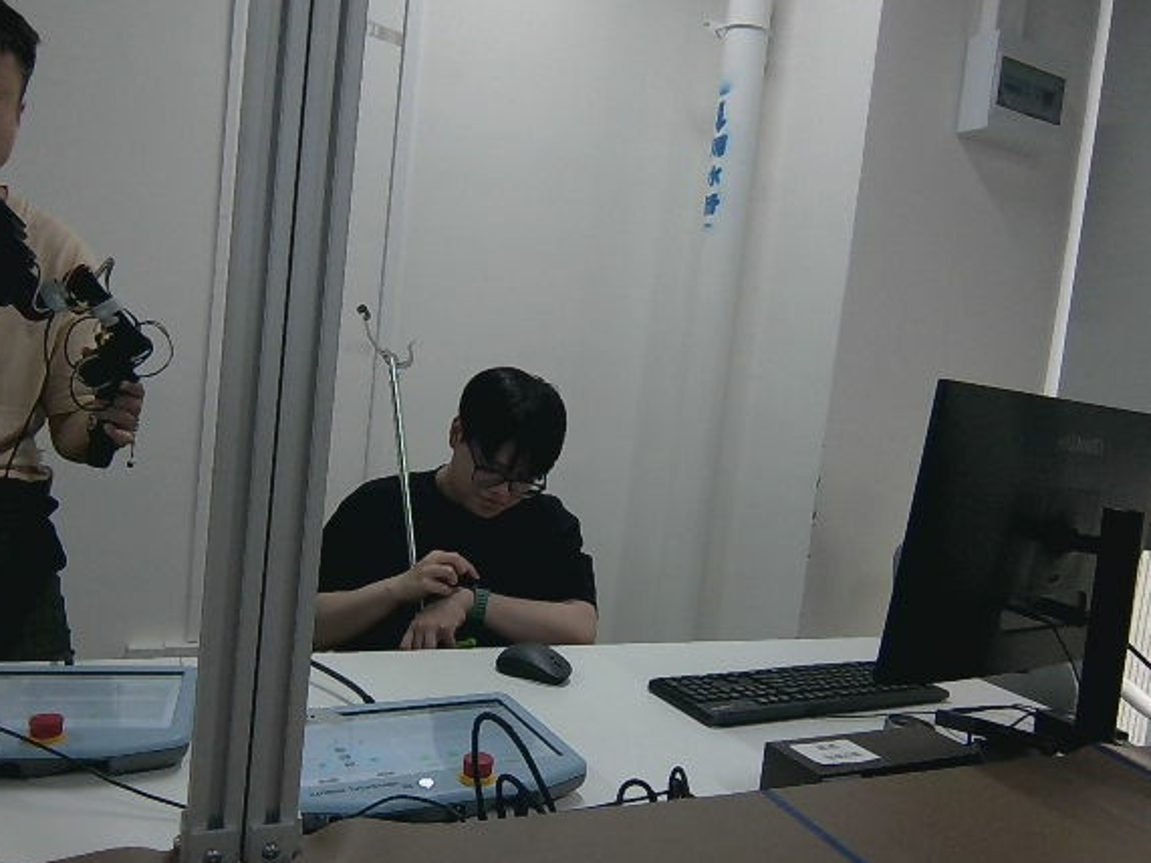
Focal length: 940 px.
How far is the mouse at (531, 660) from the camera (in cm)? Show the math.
Physical span: about 10.0 cm
Edge pixels: (500, 653), (571, 670)
Span in the image = sqrt((571 - 500)^2 + (670 - 653)^2) = 73 px
Depth = focal length * physical span / span in the image = 940 * 10.0 / 73 = 128.8 cm
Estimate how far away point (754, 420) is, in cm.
253.3
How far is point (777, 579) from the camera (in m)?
2.42
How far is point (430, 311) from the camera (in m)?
2.56
